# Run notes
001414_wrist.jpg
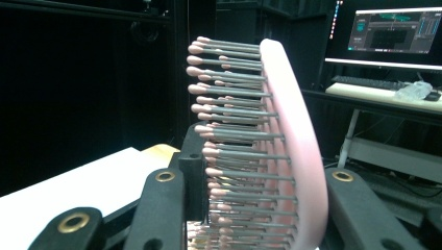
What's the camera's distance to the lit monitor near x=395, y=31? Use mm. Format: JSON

{"estimate_mm": 1172}

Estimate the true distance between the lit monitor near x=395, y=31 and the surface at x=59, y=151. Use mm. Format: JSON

{"estimate_mm": 1791}

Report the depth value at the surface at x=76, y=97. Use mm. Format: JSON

{"estimate_mm": 1065}

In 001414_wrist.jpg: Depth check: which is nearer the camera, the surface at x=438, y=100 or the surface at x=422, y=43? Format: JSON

{"estimate": "surface at x=438, y=100"}

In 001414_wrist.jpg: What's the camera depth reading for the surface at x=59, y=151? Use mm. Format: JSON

{"estimate_mm": 1069}

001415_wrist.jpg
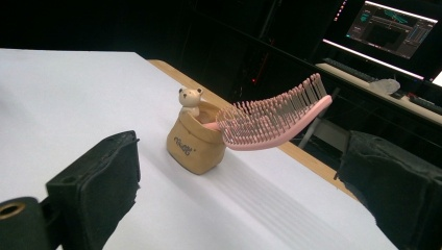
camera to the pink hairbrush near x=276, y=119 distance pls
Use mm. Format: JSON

{"estimate_mm": 191}

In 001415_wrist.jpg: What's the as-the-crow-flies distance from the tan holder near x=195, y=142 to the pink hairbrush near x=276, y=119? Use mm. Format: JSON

{"estimate_mm": 127}

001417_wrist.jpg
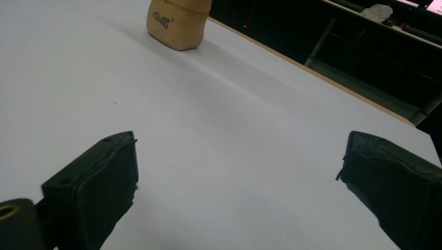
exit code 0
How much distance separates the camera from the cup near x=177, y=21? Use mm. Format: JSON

{"estimate_mm": 298}

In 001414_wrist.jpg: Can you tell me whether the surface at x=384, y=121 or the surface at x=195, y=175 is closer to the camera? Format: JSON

{"estimate": "surface at x=195, y=175"}

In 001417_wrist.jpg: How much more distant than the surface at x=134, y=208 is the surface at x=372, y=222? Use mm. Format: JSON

{"estimate_mm": 45}

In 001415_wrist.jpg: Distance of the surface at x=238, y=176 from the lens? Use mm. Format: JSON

{"estimate_mm": 337}

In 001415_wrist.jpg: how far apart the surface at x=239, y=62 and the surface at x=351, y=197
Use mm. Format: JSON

{"estimate_mm": 1393}

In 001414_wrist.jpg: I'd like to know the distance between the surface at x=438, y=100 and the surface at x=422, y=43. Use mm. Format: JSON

{"estimate_mm": 359}

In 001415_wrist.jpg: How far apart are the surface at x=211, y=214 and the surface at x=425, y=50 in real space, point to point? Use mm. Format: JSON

{"estimate_mm": 1552}

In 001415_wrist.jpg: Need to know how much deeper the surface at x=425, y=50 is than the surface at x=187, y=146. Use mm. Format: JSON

{"estimate_mm": 921}

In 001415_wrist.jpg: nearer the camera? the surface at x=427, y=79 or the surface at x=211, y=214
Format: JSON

{"estimate": "surface at x=211, y=214"}

